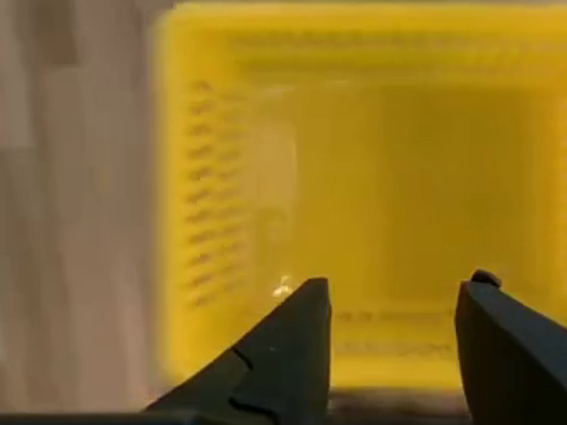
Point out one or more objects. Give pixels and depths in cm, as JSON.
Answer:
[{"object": "yellow basket", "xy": [419, 178], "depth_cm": 22.2}]

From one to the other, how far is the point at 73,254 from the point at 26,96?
11.1 cm

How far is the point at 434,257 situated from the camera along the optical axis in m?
0.222

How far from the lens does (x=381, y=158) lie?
0.223 m

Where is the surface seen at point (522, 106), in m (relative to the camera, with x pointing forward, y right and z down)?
(0.213, 0.098, -0.043)

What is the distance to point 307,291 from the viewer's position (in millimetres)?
98

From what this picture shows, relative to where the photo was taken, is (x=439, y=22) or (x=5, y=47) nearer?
(x=439, y=22)

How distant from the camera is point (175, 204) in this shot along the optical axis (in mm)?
176

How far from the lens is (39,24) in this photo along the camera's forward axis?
0.382 meters

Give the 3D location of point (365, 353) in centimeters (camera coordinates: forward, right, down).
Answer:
(19.5, 3.0, 5.1)

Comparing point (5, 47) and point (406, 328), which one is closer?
point (406, 328)

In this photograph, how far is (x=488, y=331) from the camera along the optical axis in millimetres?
84

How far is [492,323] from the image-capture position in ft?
0.269

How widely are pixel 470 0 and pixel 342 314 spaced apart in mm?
246

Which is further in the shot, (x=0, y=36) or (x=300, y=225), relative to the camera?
(x=0, y=36)

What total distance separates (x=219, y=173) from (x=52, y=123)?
0.223m

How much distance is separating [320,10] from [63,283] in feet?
0.982

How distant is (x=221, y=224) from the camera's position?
0.210 m
